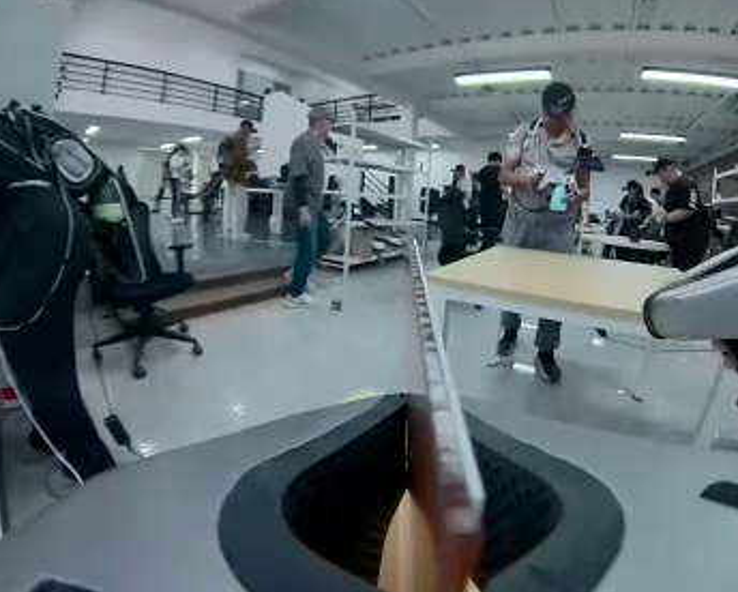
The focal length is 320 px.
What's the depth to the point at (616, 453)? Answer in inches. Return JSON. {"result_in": 44.3}
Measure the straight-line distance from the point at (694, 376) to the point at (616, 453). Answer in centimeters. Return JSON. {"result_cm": 112.8}
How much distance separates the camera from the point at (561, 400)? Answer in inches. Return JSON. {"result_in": 61.4}
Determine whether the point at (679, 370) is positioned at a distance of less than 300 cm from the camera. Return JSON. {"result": true}
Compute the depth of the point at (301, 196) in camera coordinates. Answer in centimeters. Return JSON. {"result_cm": 244.4}
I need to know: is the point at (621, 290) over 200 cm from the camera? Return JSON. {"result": false}
